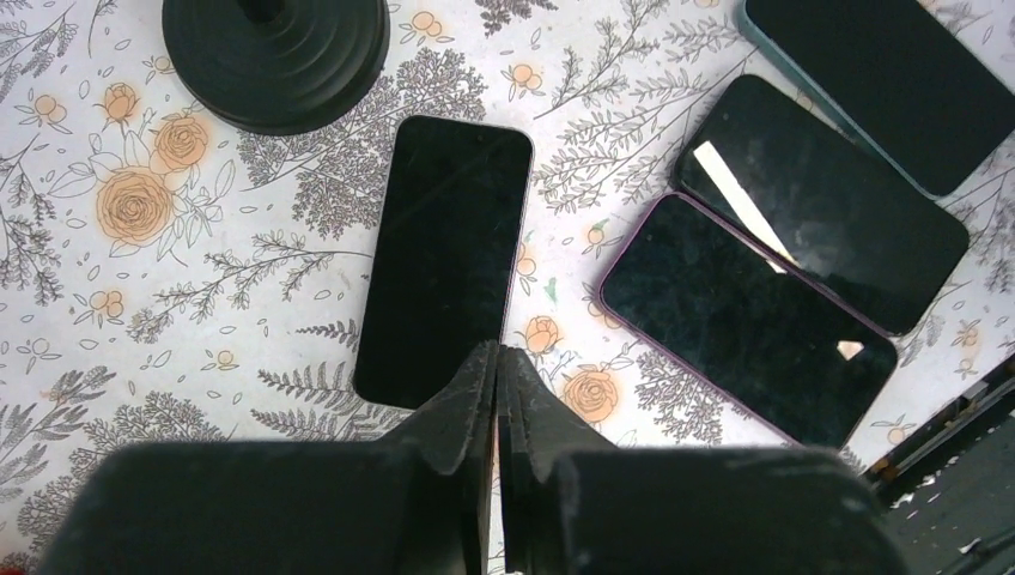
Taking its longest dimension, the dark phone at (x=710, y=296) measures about 5.7 inches.
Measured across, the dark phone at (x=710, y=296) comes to 2.6 inches.
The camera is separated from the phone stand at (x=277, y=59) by 10.0 inches.
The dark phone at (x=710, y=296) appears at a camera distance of 10.0 inches.
